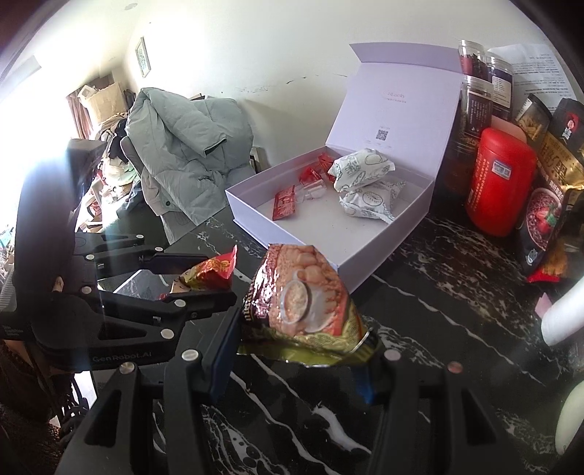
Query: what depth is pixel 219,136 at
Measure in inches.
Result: Approximately 28.2 in.
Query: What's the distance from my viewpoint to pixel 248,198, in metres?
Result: About 0.354 m.
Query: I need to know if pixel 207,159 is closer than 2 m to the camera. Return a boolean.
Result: True
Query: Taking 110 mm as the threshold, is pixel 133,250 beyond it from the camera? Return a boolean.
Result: True
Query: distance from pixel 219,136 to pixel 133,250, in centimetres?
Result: ~72.4 cm
